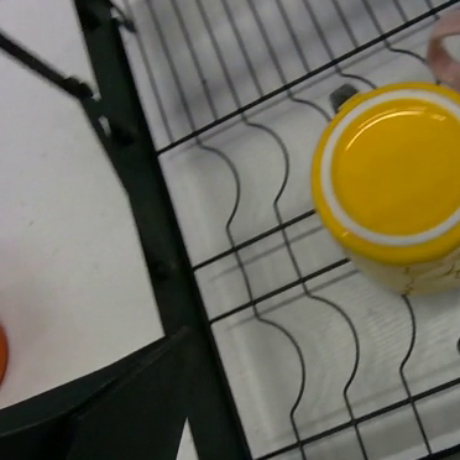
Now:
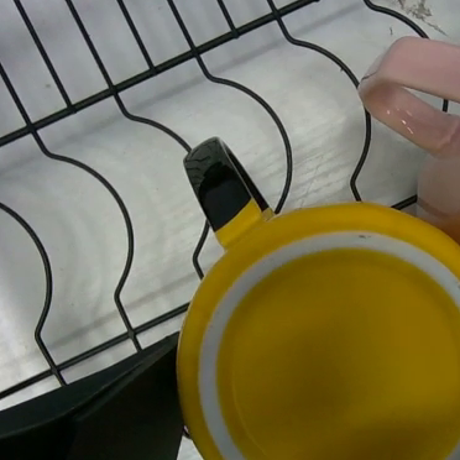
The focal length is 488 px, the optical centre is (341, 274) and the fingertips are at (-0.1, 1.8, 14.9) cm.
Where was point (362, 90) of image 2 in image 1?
[428, 56]
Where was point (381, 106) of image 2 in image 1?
[443, 70]
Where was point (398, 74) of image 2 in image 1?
[438, 30]
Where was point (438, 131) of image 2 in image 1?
out of view
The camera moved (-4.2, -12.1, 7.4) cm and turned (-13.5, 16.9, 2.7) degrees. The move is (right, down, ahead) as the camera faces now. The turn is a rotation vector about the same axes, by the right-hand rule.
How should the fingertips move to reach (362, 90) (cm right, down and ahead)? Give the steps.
Match in image 1: (428, 56)
Lens distortion: small
Without the rotation = (428, 56) rotated by (13.5, -16.9, -2.7) degrees = (269, -101)
Disparity in y = -101 - 90 = -191 px
Pixels from centre = -101 - 274 = -375 px
Depth = (focal length · move down - pixels from centre · move ahead) / disparity = (488 · (-12.1) - (-375) · 7.4) / (-191) = (-5904.8 - (-2775)) / (-191) = -3129.8 / (-191) = 16.4 cm
Right of the camera = (x - centre x) · depth / focal length = (362 - 341) · 16.4 / 488 = 0.7 cm
Down from the camera = (y - centre y) · depth / focal length = (90 - 274) · 16.4 / 488 = -6.2 cm
From the fingertips = (right, down, depth) - fingertips = (0.7, -6.2, 16.4) - (-0.1, 1.8, 14.9) = (0.8, -8.0, 1.5) cm
Would closing now pinch that exact spot? no
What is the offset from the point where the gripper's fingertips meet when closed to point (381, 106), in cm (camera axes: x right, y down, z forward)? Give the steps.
Match in image 1: (443, 70)
Lens distortion: small
Without the rotation = (443, 70) rotated by (13.5, -16.9, -2.7) degrees = (287, -80)
Disparity in y = -80 - 106 = -186 px
Pixels from centre = -80 - 274 = -354 px
Depth = (focal length · move down - pixels from centre · move ahead) / disparity = (488 · (-12.1) - (-354) · 7.4) / (-186) = (-5904.8 - (-2619.6)) / (-186) = -3285.2 / (-186) = 17.7 cm
Right of the camera = (x - centre x) · depth / focal length = (381 - 341) · 17.7 / 488 = 1.5 cm
Down from the camera = (y - centre y) · depth / focal length = (106 - 274) · 17.7 / 488 = -6.1 cm
From the fingertips = (right, down, depth) - fingertips = (1.5, -6.1, 17.7) - (-0.1, 1.8, 14.9) = (1.6, -7.9, 2.8) cm
Would closing now pinch that exact spot? no
